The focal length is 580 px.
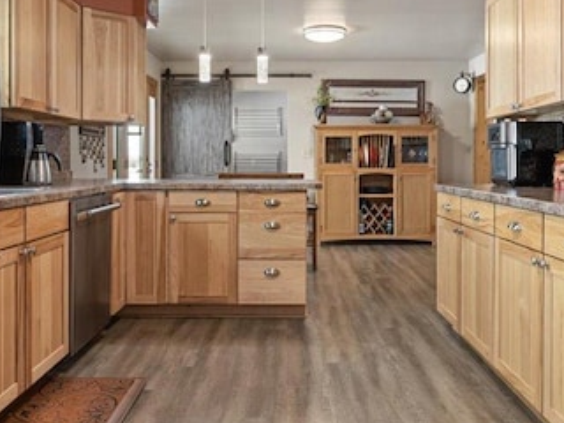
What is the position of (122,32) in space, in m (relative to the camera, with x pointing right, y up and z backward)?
(-1.13, 1.27, -4.01)

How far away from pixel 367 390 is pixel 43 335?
4.78 feet

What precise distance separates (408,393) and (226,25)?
13.5 ft

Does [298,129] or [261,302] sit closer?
[261,302]

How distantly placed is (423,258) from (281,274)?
2783mm

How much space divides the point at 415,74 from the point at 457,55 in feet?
1.98

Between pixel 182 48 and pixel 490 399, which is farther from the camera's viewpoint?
pixel 182 48

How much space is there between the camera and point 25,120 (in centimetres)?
346

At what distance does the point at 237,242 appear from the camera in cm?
370

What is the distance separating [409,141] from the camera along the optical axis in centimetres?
715

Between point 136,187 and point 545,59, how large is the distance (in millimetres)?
2465

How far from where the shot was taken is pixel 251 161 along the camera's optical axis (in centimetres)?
767

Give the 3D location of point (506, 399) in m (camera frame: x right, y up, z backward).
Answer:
(0.96, -0.80, -2.58)

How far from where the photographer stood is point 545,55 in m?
2.70

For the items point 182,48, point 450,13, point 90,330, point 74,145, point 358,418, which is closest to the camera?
point 358,418

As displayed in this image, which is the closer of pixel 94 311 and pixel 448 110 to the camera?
pixel 94 311

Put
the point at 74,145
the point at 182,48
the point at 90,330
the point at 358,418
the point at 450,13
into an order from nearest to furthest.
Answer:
the point at 358,418 → the point at 90,330 → the point at 74,145 → the point at 450,13 → the point at 182,48

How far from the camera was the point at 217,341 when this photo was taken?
3395mm

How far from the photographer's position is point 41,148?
10.5 feet

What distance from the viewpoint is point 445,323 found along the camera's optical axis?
3.67 meters

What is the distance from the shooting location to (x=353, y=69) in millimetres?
7609

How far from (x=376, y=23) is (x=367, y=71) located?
6.77 ft

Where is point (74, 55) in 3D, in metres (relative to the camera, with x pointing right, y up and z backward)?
(-1.34, 1.01, -3.69)
